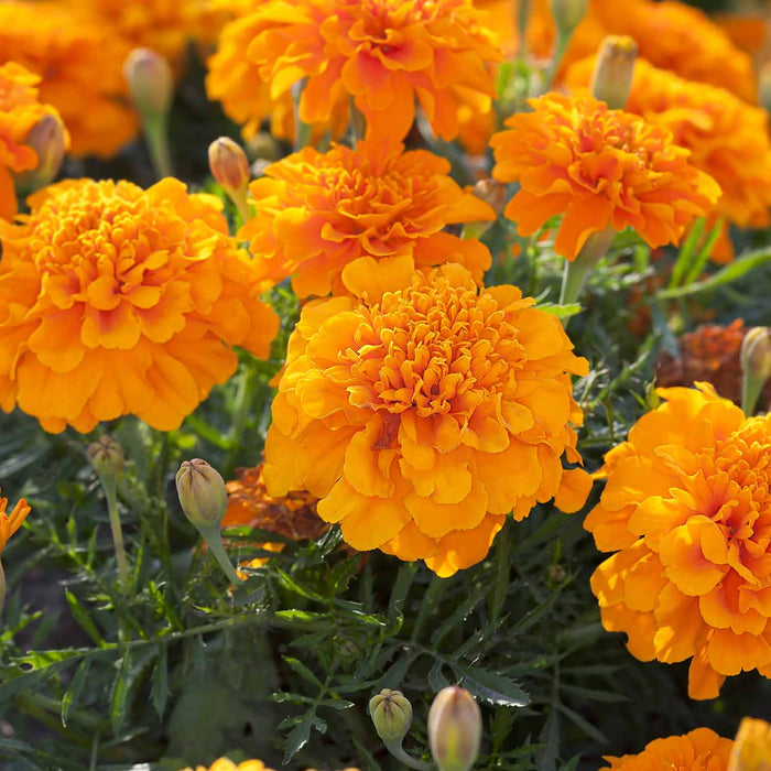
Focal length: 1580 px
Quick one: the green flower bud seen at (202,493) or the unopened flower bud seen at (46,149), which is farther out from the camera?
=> the unopened flower bud
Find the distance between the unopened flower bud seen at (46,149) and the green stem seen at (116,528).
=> 9.5 cm
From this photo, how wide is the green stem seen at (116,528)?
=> 0.2 cm
